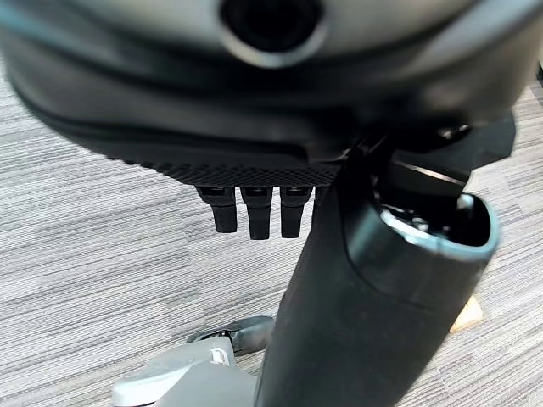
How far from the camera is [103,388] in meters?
0.523

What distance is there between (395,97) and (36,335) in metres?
0.765

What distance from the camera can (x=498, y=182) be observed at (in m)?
0.771

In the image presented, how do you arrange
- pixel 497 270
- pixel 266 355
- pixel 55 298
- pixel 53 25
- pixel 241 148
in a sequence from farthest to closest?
pixel 497 270, pixel 55 298, pixel 266 355, pixel 241 148, pixel 53 25

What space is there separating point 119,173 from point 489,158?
692 mm

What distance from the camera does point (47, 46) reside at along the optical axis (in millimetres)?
41

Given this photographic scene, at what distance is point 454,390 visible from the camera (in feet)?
2.062

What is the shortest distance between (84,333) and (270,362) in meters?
0.624

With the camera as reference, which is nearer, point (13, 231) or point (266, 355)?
point (266, 355)

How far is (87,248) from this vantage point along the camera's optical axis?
0.563m

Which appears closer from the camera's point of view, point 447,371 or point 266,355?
point 266,355

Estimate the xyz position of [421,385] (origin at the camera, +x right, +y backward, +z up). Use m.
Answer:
(0.330, -0.618, -0.413)

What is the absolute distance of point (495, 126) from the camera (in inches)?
2.39

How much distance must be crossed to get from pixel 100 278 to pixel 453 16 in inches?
27.09

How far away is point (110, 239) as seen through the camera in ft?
1.873

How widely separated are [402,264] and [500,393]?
0.911m

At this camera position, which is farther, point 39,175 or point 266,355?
point 39,175

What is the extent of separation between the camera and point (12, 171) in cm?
56.8

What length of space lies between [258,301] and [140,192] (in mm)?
370

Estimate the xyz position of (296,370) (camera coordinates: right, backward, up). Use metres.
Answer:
(0.004, -0.082, -0.050)

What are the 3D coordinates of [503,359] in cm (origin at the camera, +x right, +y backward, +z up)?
(57.3, -66.5, -38.3)

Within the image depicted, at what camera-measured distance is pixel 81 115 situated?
0.052 metres

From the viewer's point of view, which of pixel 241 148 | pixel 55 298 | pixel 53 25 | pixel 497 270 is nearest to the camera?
pixel 53 25
